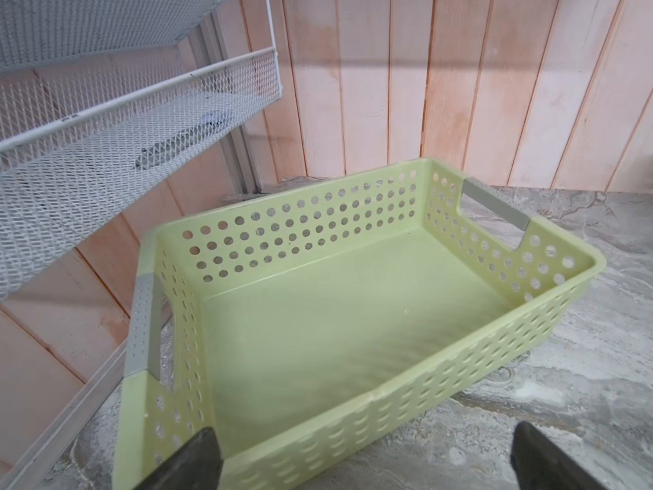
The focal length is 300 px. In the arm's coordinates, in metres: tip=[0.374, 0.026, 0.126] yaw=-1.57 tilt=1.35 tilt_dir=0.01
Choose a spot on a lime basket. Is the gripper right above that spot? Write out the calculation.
Lime basket: pixel (408, 388)
Where the gripper would land: below the image
Error right in the image: about 0.022 m
Error up in the image: about 0.043 m
Image right, in the arm's axes = (cos(yaw), sin(yaw)) = (cos(-1.57), sin(-1.57)) = (0.001, -1.000)
Image up, in the arm's axes = (-sin(yaw), cos(yaw)) = (1.000, 0.001)
Move = error right * image right + error up * image up = 0.022 * (0.001, -1.000) + 0.043 * (1.000, 0.001) = (0.043, -0.022) m
New position = tip + move = (0.374, 0.026) + (0.043, -0.022) = (0.417, 0.004) m
Distance to move = sqrt(0.043^2 + (-0.022)^2) = 0.048 m
Lined up (within 0.02 m)? 0.048 >= 0.02, so no
